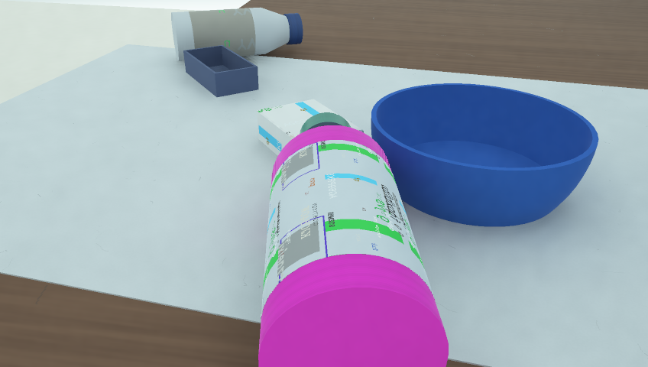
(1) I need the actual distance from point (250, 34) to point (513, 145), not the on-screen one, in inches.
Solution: Roughly 10.8 in.
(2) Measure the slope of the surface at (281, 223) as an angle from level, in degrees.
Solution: Roughly 51 degrees.
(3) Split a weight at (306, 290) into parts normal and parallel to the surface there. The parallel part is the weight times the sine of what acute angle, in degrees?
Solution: Roughly 28 degrees.
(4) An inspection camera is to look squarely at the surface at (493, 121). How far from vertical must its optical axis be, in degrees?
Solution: Roughly 72 degrees.
